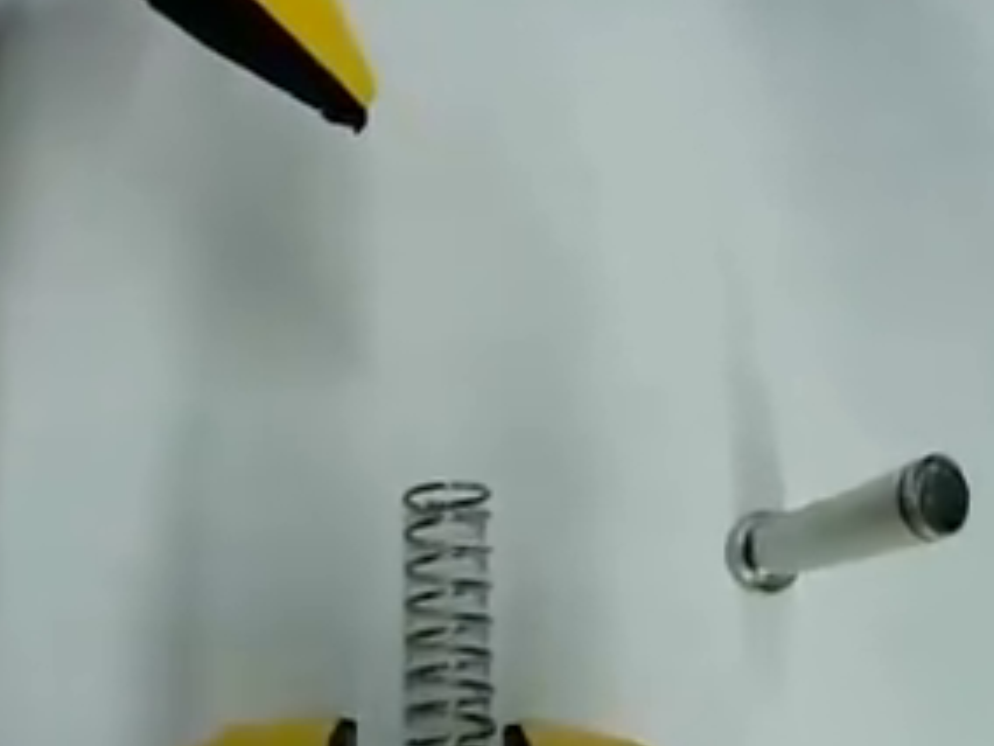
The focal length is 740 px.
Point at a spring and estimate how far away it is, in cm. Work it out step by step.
Pixel: (453, 618)
Edges: (404, 632), (491, 632)
Size in pixels = 491 - 404 = 87 px
Real size ~ 1.6 cm
Depth = focal length * real size / size in pixels = 740 * 1.6 / 87 = 13.6 cm
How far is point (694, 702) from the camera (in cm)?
12.6
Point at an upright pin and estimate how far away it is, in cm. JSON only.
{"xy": [848, 520], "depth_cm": 9.6}
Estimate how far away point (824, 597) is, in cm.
13.2
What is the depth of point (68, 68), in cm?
17.7
